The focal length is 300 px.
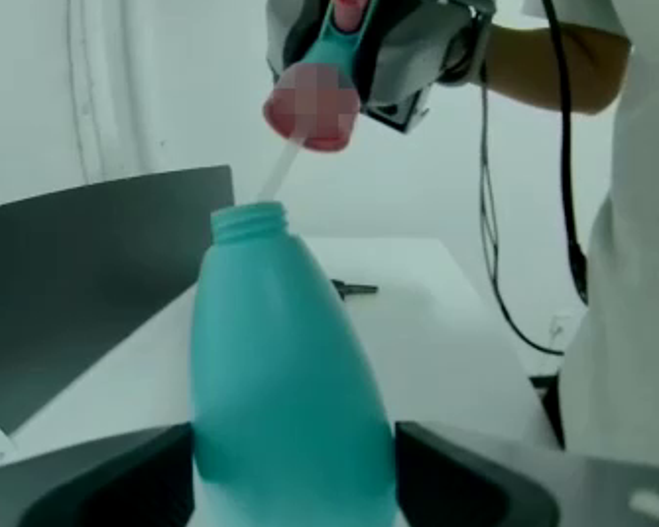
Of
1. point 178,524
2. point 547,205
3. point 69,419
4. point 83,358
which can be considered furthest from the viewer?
point 547,205

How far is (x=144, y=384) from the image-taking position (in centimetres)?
30.9

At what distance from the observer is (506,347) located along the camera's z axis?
1.271 feet

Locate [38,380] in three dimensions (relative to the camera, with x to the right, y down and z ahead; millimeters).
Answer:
(-335, 136, 232)

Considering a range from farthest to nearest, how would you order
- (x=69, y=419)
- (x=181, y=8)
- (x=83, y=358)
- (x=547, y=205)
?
1. (x=547, y=205)
2. (x=181, y=8)
3. (x=83, y=358)
4. (x=69, y=419)

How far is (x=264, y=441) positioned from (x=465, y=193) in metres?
0.917

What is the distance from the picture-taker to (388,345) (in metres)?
0.403

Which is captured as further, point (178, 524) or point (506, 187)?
point (506, 187)

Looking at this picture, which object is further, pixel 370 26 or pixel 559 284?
pixel 559 284

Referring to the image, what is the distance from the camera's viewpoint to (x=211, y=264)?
7.9 cm

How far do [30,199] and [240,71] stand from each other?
26.58 inches

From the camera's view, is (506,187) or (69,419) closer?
(69,419)

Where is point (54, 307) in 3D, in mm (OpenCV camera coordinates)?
(-328, 51, 264)

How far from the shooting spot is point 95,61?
0.451m

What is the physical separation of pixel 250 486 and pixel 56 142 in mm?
759

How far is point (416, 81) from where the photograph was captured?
10.4 cm

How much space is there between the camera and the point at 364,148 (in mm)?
825

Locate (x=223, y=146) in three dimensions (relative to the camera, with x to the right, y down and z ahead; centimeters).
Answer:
(-29.9, -34.3, 79.1)

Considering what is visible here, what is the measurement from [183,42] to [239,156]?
38.1 cm

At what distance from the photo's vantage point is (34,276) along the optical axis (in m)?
0.238

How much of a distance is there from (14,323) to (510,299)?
1202 millimetres

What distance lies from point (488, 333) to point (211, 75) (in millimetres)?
896

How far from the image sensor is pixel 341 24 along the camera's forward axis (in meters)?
0.082
